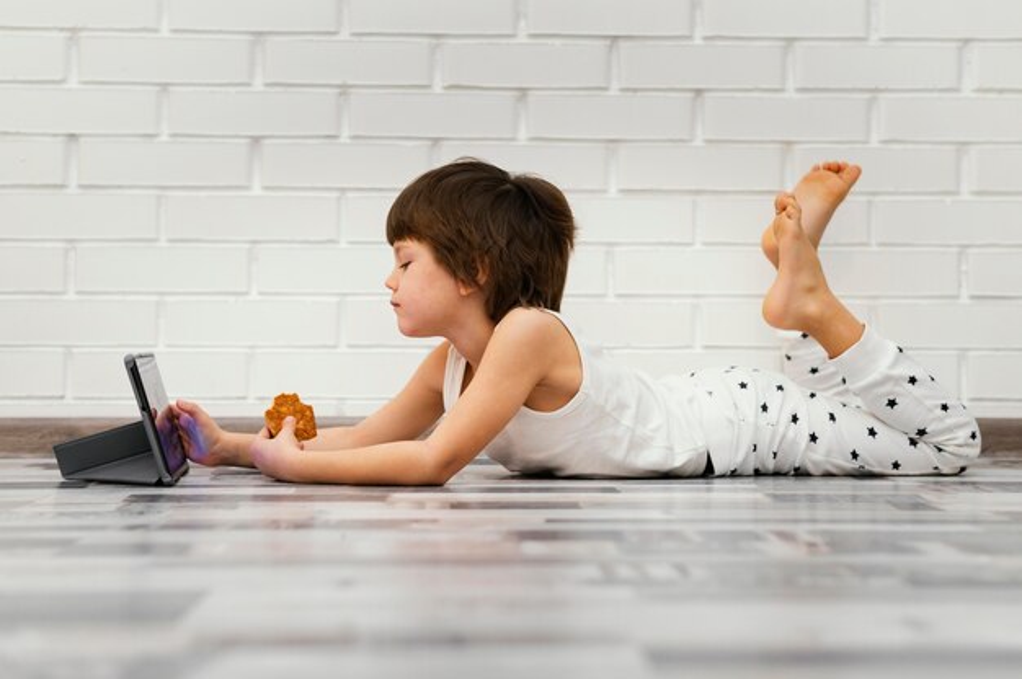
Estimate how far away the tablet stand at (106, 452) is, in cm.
201.4
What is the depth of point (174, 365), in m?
2.60
